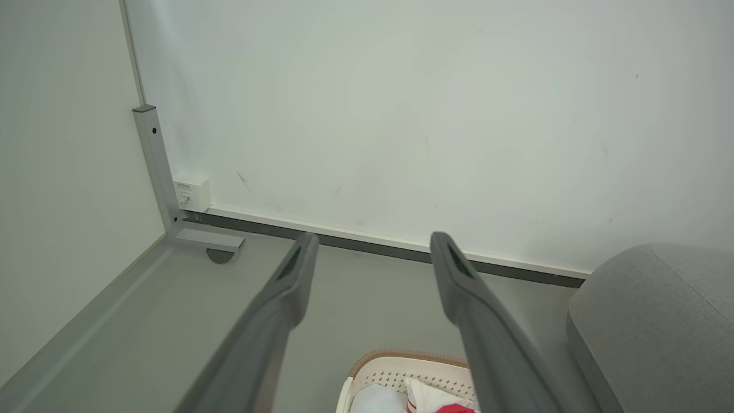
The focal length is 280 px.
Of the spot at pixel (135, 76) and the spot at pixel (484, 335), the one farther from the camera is the spot at pixel (135, 76).
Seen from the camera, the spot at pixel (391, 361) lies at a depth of 46.0 cm.
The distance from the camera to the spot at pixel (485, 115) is 64.6 cm.
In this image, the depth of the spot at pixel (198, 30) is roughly 59.5 cm.
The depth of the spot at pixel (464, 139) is 67.8 cm.
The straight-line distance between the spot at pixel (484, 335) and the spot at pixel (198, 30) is 80.0 cm.
